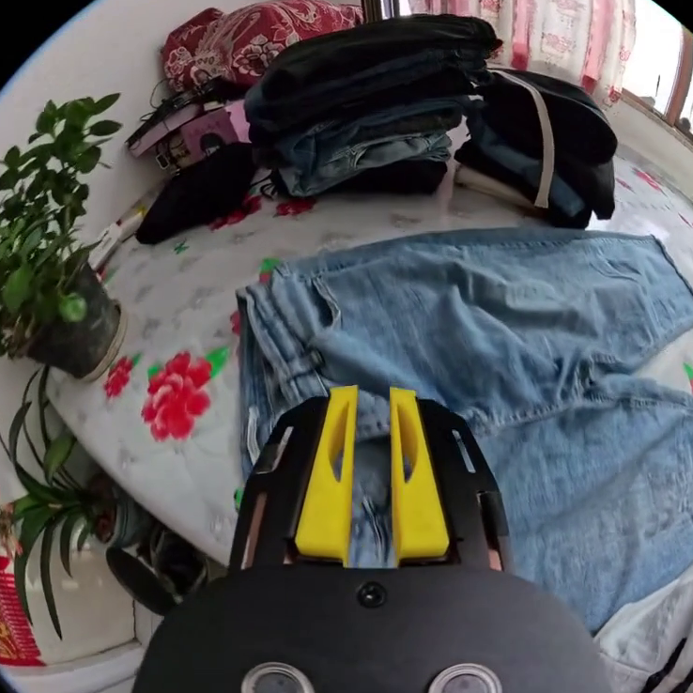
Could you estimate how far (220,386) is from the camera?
15.46 inches

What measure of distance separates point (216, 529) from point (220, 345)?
290 mm

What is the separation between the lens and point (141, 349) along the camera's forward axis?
1.578ft

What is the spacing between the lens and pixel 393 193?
58.0cm

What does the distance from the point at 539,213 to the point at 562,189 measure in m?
0.10

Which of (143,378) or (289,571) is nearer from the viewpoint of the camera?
(289,571)

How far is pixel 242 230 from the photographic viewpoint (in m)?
0.60

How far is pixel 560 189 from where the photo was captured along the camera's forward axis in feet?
1.33

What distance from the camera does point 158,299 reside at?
21.56 inches

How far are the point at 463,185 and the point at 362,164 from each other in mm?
274

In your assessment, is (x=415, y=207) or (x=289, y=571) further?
(x=415, y=207)

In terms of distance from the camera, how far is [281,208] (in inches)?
24.15

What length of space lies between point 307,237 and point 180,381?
0.37 meters

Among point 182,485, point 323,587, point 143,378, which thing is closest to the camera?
point 323,587

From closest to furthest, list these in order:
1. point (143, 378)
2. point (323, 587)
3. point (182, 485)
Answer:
point (323, 587), point (182, 485), point (143, 378)

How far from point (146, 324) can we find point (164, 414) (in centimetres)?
25.5

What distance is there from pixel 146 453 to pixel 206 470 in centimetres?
14.3

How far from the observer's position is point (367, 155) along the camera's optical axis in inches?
18.74

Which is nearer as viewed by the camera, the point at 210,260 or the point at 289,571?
the point at 289,571

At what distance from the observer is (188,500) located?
1.009ft

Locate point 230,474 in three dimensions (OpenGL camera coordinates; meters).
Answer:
(-0.164, -0.167, -0.317)

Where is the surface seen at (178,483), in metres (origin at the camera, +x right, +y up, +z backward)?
(-0.261, -0.191, -0.322)

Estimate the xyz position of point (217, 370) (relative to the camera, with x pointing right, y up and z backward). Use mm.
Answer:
(-212, -33, -410)
